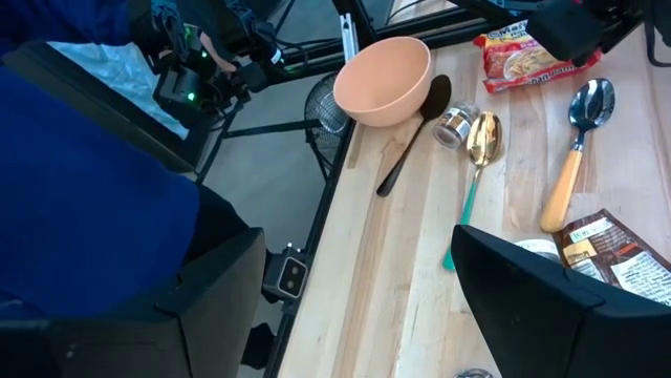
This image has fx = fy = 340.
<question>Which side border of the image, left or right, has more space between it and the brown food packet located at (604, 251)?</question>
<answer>Left.</answer>
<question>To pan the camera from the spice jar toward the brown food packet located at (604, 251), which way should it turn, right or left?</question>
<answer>Right.</answer>
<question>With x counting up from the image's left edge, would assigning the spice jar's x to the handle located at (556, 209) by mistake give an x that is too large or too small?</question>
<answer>Too small.</answer>
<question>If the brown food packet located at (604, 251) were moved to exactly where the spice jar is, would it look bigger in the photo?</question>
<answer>No.</answer>
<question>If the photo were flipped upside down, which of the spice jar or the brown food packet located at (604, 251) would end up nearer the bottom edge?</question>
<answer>The spice jar.</answer>
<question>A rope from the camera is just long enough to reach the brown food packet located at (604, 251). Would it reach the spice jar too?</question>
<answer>No.</answer>
